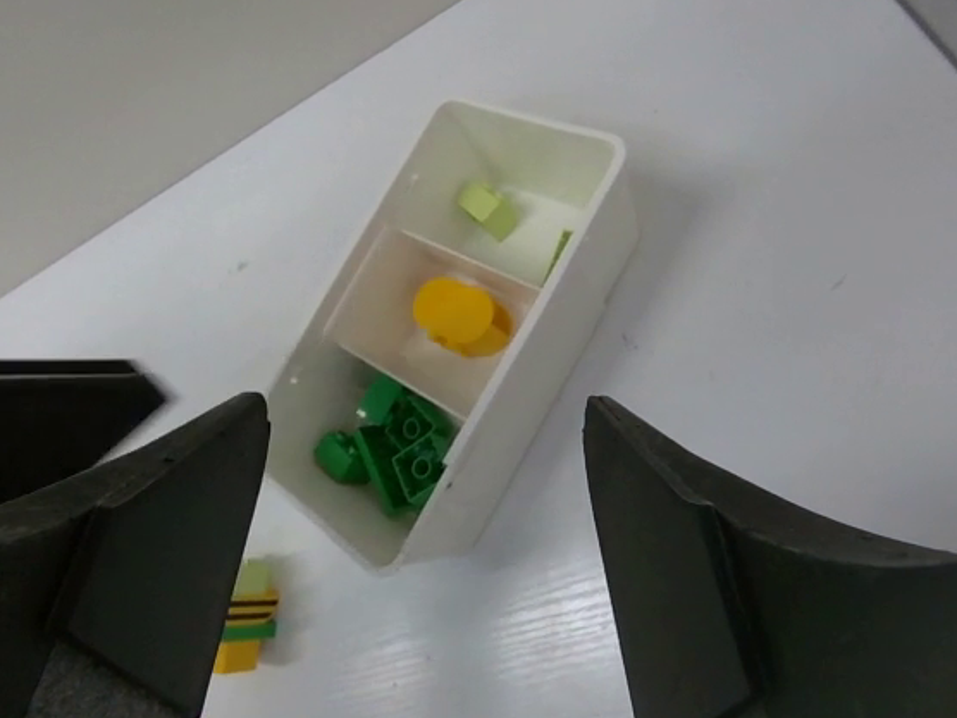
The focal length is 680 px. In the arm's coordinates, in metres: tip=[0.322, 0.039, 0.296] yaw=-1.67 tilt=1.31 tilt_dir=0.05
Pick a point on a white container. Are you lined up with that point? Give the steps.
White container: pixel (558, 173)
Where the gripper would land, going straight down: (681, 531)
Gap right in the image: about -0.041 m
Gap up in the image: about 0.221 m
Image right, in the arm's axes = (cos(yaw), sin(yaw)) = (cos(-1.67), sin(-1.67)) = (-0.099, -0.995)
Image up, in the arm's axes = (-sin(yaw), cos(yaw)) = (0.995, -0.099)
Move = gap right * image right + gap up * image up = -0.041 * (-0.099, -0.995) + 0.221 * (0.995, -0.099) = (0.224, 0.019) m
Goal = tip + move = (0.322, 0.039) + (0.224, 0.019) = (0.546, 0.058) m
Distance to move = sqrt(0.224^2 + 0.019^2) = 0.225 m
Lined up (within 0.02 m)? 0.225 >= 0.02, so no
